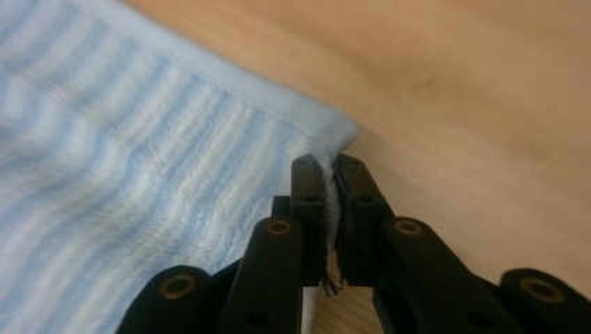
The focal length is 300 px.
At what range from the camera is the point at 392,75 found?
0.150 m

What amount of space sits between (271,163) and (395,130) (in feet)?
0.203

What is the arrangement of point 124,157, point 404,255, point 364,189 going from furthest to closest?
point 124,157, point 364,189, point 404,255

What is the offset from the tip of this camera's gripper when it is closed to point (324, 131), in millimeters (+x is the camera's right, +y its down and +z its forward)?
(4, -22, 19)

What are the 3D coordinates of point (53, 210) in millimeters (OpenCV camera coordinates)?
(-94, 17, 117)

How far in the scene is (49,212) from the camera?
0.382 feet

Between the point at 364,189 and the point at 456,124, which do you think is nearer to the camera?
the point at 364,189

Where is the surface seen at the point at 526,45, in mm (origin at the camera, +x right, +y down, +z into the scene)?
(118, -62, 153)

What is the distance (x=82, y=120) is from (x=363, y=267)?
13.7 centimetres

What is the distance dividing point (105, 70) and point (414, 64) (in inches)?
6.04

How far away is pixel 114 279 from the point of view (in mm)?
105

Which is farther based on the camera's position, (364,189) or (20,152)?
(20,152)

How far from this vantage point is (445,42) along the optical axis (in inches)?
6.05

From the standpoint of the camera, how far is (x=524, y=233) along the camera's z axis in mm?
132

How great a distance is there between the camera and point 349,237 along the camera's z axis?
79 mm

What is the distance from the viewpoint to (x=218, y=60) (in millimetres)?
144

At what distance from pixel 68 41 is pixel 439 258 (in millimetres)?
193

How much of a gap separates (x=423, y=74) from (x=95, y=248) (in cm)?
16.1

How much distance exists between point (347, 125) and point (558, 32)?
0.411 ft

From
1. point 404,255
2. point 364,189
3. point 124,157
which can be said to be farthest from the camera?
point 124,157

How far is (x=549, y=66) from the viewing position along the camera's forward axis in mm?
150

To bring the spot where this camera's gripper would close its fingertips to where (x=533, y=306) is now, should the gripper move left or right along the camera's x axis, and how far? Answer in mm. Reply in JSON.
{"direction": "right", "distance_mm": 34}

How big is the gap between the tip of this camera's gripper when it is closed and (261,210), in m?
0.025

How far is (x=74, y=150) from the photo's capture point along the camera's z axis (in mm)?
132

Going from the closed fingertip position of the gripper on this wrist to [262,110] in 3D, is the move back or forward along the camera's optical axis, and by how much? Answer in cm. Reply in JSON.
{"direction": "forward", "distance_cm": 2.4}

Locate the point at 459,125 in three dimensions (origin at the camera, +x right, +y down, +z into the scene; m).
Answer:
(0.078, -0.019, 0.144)
